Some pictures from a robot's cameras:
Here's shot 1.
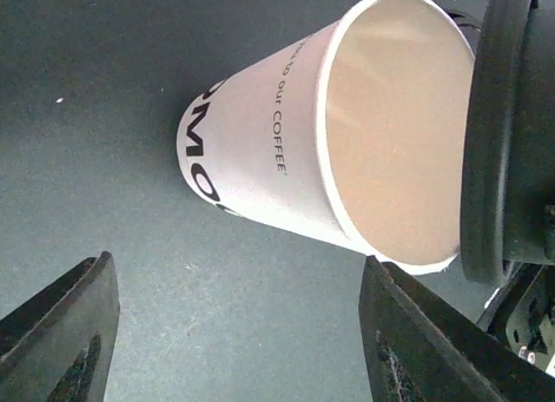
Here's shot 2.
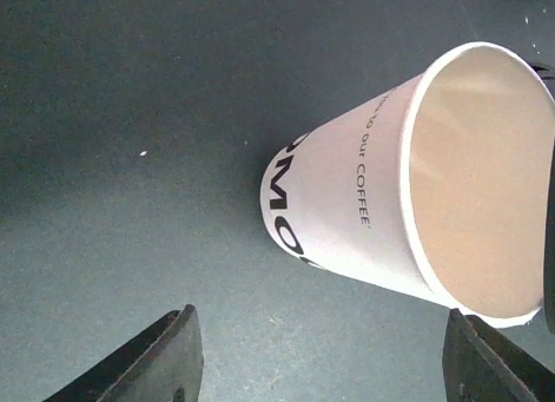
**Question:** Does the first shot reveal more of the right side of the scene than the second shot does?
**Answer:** yes

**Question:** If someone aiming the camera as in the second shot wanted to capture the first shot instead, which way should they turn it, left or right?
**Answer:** right

